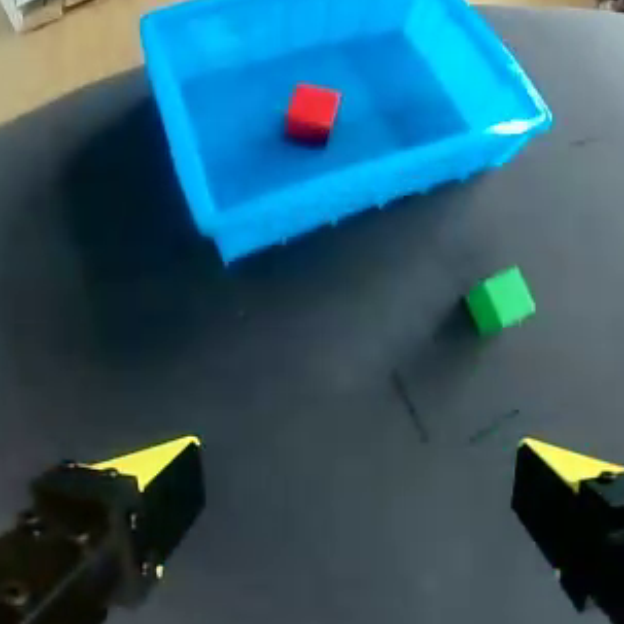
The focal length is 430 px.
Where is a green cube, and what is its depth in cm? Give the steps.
Location: (499, 299)
Opposite edges: (471, 316), (527, 288)
Size in the image = √((527 - 471)² + (316 - 288)²) = 63 px
Real size ≈ 4.0 cm
Distance from the camera = focal length · real size / size in the image = 430 · 4.0 / 63 = 27.3 cm
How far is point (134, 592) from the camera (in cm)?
6.1
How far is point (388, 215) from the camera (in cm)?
28.5
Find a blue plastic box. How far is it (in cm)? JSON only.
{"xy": [441, 104], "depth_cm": 31.7}
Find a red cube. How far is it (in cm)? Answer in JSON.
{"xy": [312, 108], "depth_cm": 25.6}
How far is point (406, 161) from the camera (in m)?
0.216
